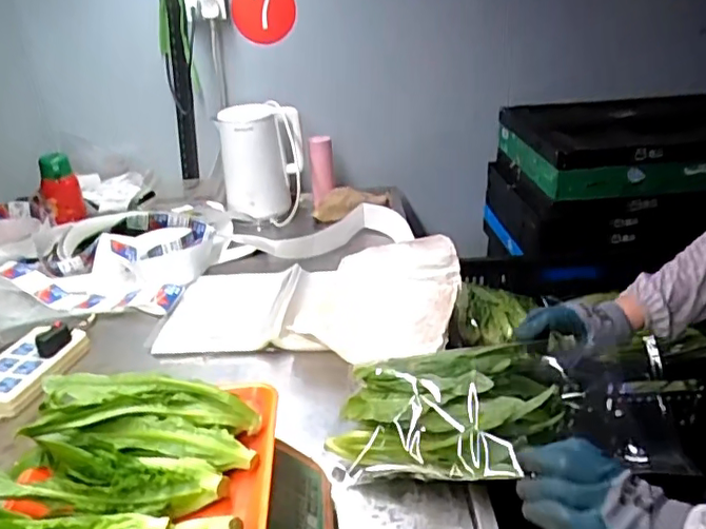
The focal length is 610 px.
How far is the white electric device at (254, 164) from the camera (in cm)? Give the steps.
Endpoints: (257, 102), (276, 226)
True span ≈ 28.0 cm
Apparent span = √((276 − 257)² + (226 − 102)²) = 125 px
Depth = focal length × true span ÷ apparent span = 610 × 28.0 ÷ 125 = 136.6 cm
